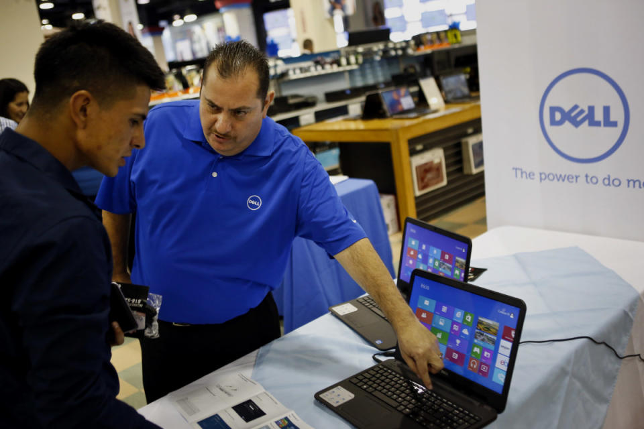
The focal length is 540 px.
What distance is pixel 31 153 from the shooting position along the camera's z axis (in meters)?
0.80

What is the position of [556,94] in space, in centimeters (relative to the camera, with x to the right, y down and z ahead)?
(98, -50, 227)

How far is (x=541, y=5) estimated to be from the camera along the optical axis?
87.7 inches

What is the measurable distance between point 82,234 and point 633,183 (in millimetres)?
2130

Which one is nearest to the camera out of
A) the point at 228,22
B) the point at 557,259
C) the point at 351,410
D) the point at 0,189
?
the point at 0,189

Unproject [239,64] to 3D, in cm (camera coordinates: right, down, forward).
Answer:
(-22, -40, 147)

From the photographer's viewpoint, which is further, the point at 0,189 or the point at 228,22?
the point at 228,22

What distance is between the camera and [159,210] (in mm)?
1540

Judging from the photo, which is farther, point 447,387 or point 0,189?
point 447,387

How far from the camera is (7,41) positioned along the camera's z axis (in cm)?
605

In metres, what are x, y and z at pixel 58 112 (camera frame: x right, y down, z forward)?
(-0.40, -0.15, 0.83)

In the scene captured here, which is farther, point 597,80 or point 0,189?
point 597,80

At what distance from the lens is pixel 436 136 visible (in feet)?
15.7

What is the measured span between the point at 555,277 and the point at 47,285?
1.70 meters

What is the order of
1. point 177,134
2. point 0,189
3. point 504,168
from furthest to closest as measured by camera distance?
1. point 504,168
2. point 177,134
3. point 0,189

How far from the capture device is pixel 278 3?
17922 millimetres

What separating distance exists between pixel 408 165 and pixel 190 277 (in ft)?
10.5

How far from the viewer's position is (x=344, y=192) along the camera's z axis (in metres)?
3.20

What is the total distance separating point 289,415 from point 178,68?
267 inches

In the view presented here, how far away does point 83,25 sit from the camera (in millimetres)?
858

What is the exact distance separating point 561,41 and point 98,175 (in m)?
3.94

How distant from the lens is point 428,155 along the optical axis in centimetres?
468

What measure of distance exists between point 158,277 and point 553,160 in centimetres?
174
